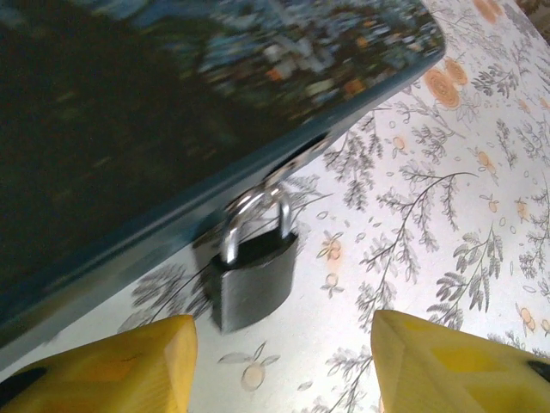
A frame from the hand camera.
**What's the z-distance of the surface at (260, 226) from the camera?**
roughly 14.1 cm

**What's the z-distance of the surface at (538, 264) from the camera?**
roughly 23.5 cm

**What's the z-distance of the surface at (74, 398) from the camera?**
roughly 6.0 cm

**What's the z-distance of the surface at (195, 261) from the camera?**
roughly 12.3 cm

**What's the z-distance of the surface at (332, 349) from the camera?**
roughly 13.5 cm

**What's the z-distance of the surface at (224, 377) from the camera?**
roughly 11.3 cm

